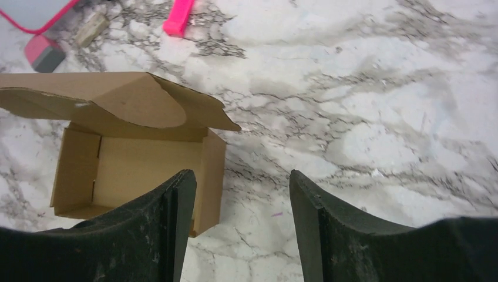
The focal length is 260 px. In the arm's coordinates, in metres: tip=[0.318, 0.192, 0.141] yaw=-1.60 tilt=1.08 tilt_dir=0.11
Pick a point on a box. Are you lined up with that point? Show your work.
Box: at (139, 136)
Where the gripper would land if it went straight down: (277, 182)
Error right in the picture ≈ -0.169 m
Error up in the picture ≈ 0.058 m
Picture right, in the arm's axes = (cos(yaw), sin(yaw)) = (cos(-1.60), sin(-1.60)) = (-0.029, -1.000)
Picture up, in the arm's axes = (-sin(yaw), cos(yaw)) = (1.000, -0.029)
Move = error right × picture right + error up × picture up = -0.169 × (-0.029, -1.000) + 0.058 × (1.000, -0.029) = (0.063, 0.167) m
New position = tip + move = (0.318, 0.192) + (0.063, 0.167) = (0.381, 0.359) m
Distance to move = √(0.063² + 0.167²) = 0.178 m
Lined up (within 0.02 m)? 0.178 ≥ 0.02, so no
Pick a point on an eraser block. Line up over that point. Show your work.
Eraser block: at (44, 52)
Where the gripper would land if it went straight down: (277, 182)
Error right in the picture ≈ -0.327 m
Error up in the picture ≈ 0.188 m
Picture right, in the arm's axes = (cos(yaw), sin(yaw)) = (cos(-1.60), sin(-1.60)) = (-0.029, -1.000)
Picture up, in the arm's axes = (-sin(yaw), cos(yaw)) = (1.000, -0.029)
Move = error right × picture right + error up × picture up = -0.327 × (-0.029, -1.000) + 0.188 × (1.000, -0.029) = (0.197, 0.322) m
New position = tip + move = (0.318, 0.192) + (0.197, 0.322) = (0.515, 0.514) m
Distance to move = √(0.197² + 0.322²) = 0.377 m
Lined up before the move (within 0.02 m)? 0.377 ≥ 0.02, so no
